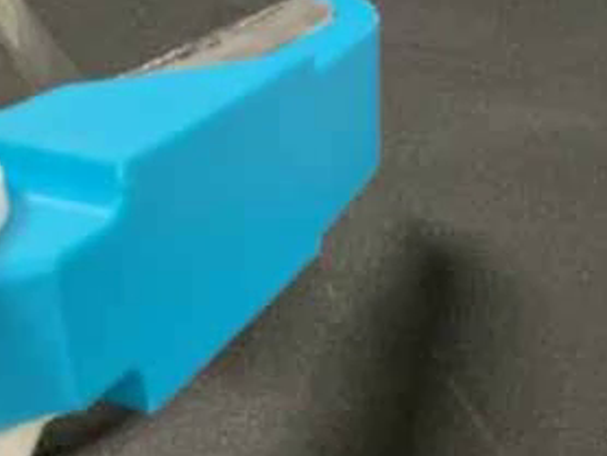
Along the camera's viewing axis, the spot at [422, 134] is 0.25 m out.
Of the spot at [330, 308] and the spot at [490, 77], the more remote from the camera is the spot at [490, 77].
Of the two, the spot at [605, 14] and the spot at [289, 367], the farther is the spot at [605, 14].
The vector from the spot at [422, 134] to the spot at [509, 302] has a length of 0.06 m.
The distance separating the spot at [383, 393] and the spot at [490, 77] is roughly 0.11 m.
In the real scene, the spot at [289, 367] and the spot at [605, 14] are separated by 0.16 m, point to point.
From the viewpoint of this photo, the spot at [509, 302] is 0.21 m away.
